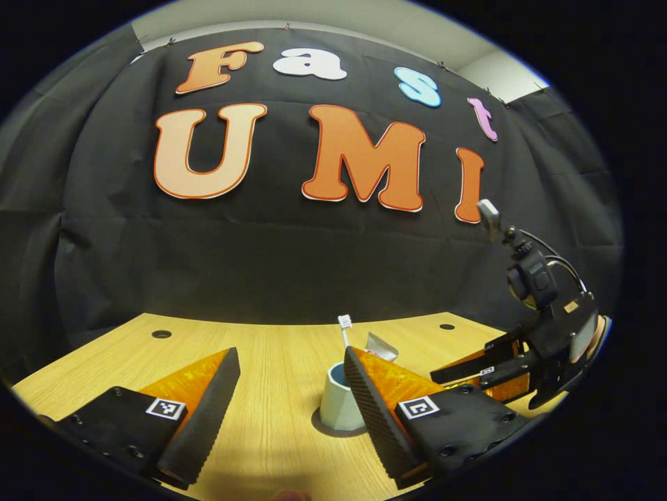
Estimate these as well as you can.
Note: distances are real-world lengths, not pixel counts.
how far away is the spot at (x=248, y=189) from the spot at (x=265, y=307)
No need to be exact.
I get 14 in.

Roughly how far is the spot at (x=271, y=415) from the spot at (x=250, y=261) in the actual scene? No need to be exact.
16 in

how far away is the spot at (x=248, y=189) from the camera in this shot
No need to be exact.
Looks like 19 in.

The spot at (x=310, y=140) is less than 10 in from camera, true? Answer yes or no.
no

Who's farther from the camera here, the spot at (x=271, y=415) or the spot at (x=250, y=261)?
Probably the spot at (x=250, y=261).

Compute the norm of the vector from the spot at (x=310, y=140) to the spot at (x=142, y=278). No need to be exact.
25 in or so.

